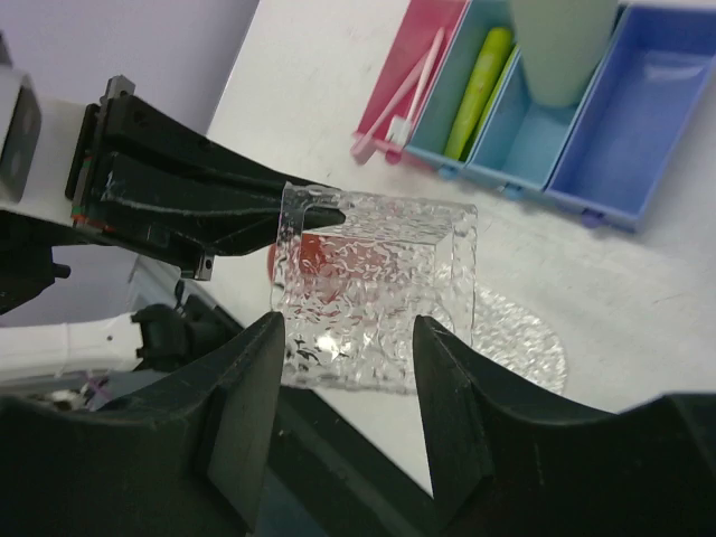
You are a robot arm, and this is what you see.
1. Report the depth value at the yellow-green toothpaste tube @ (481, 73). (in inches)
18.3
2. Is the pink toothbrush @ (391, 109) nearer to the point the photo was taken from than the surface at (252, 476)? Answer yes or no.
no
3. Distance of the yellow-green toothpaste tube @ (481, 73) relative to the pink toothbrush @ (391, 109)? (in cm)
10.3
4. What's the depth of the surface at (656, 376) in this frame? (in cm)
37.7
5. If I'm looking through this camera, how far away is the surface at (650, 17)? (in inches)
14.1
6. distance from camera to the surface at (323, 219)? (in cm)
22.3
